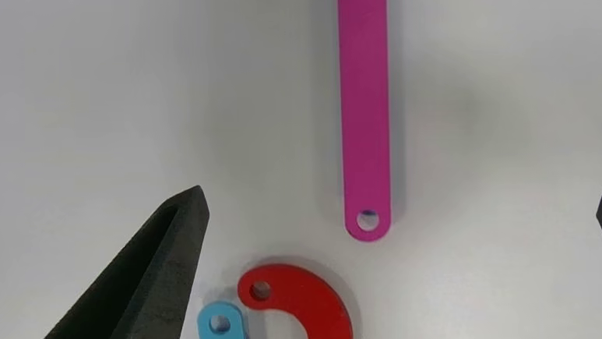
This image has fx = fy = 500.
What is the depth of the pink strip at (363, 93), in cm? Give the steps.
True size ≈ 1.9 cm
Endpoints: (340, 94), (388, 93)
Size in the image = √((388 - 340)² + (94 - 93)²) = 48 px
Distance from the camera = focal length · true size / size in the image = 500 · 1.9 / 48 = 19.8 cm
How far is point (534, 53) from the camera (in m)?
0.218
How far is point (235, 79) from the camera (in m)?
0.220
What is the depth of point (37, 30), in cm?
21.7
